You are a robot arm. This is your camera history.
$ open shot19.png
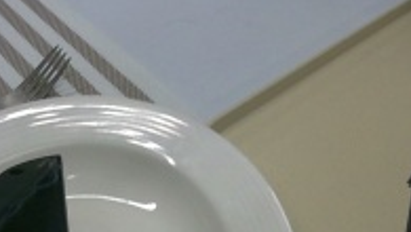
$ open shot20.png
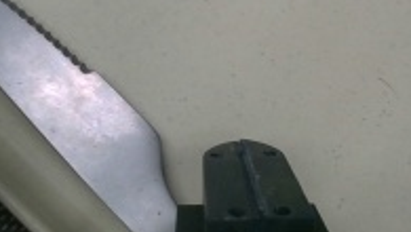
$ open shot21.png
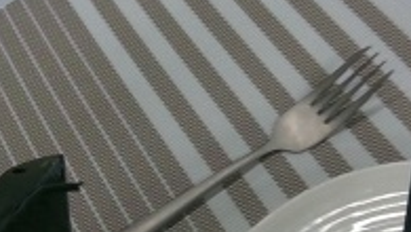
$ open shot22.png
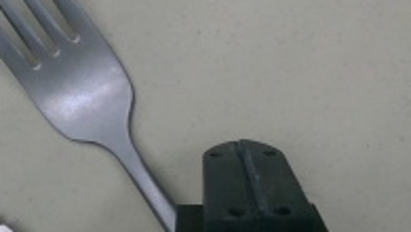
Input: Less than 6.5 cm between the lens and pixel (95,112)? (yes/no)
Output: No.
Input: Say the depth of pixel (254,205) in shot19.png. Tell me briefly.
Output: About 23.0 cm from the camera.
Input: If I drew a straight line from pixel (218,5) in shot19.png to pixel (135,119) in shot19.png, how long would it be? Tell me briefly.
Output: Approximately 17.7 cm.
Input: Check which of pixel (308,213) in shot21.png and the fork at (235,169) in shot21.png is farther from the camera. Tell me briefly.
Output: The fork at (235,169) in shot21.png, I'd say.
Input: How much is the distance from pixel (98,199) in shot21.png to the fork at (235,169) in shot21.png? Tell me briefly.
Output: Roughly 7.4 cm.
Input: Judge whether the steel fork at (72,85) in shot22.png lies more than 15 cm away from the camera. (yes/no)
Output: No.
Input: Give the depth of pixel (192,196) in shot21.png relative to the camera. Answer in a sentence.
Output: I'd say 22.8 cm.
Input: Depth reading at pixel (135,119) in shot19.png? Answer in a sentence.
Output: It's about 26.6 cm away.
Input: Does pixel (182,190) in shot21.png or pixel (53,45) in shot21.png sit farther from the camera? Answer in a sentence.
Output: The more distant is pixel (53,45) in shot21.png.
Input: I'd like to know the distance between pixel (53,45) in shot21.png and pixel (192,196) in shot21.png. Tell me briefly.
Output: 13.2 cm or so.
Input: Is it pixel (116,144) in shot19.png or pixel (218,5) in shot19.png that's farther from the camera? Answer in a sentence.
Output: It would be pixel (218,5) in shot19.png.
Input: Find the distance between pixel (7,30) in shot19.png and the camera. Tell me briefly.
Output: Roughly 36.5 cm.
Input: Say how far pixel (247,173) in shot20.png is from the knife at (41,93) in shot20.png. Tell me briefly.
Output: Close to 5.9 cm.
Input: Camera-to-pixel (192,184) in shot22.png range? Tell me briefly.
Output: Around 11.4 cm.
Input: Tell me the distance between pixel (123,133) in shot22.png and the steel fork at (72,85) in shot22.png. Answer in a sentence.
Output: My estimate is 1.8 cm.
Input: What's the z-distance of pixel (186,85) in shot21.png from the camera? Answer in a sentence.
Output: The depth is 25.6 cm.
